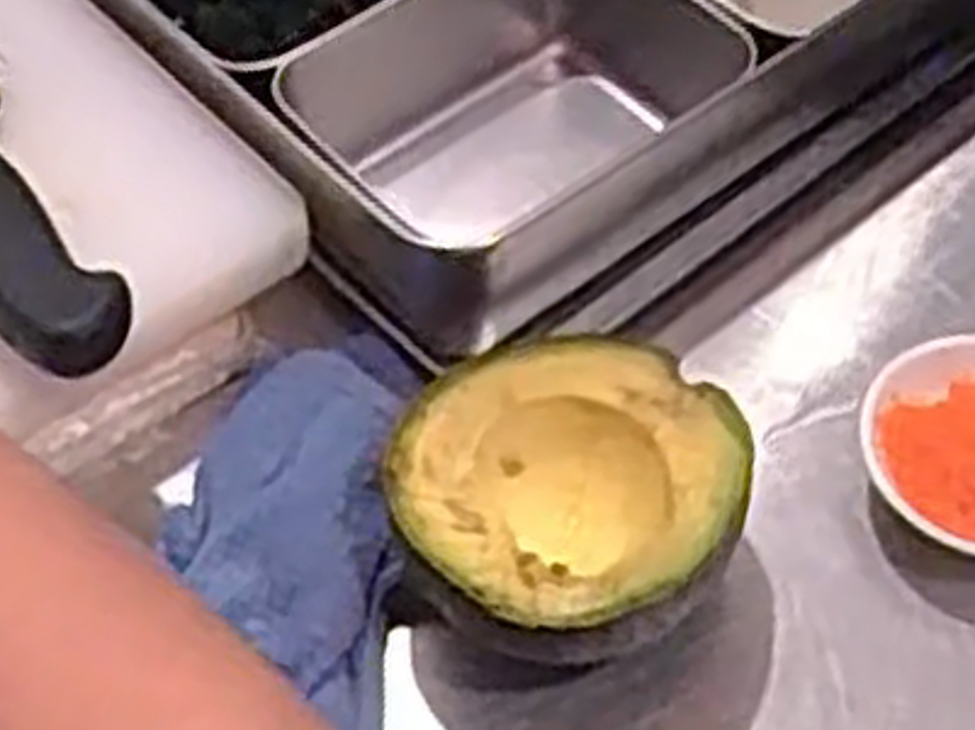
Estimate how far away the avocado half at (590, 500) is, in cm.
47.1
